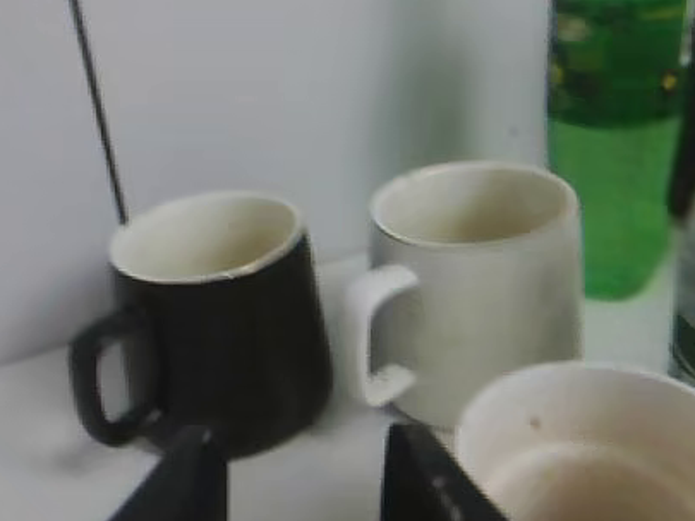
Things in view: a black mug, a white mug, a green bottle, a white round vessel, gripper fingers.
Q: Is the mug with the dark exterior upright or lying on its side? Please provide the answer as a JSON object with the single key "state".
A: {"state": "upright"}
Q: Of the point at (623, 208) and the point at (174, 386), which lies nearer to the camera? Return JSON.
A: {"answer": "point at (174, 386)"}
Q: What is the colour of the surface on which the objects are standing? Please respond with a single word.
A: White
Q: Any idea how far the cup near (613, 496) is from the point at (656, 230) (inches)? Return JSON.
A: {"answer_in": 8.2}
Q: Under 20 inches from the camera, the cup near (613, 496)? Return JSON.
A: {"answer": true}
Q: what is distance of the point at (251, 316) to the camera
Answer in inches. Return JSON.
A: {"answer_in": 12.8}
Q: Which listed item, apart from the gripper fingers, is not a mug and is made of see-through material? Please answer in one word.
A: Bottle
